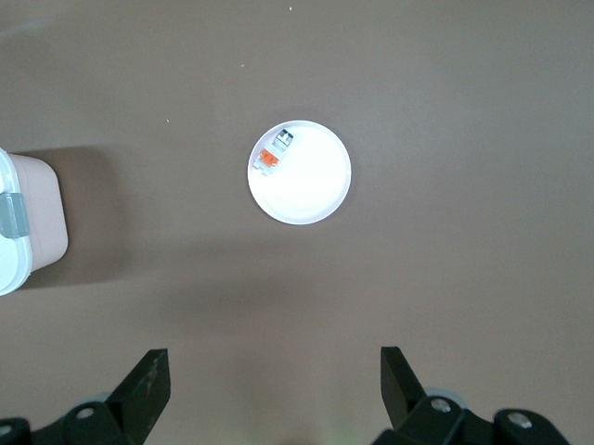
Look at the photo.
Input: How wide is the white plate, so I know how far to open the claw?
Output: 18.3 cm
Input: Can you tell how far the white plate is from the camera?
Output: 65.7 cm
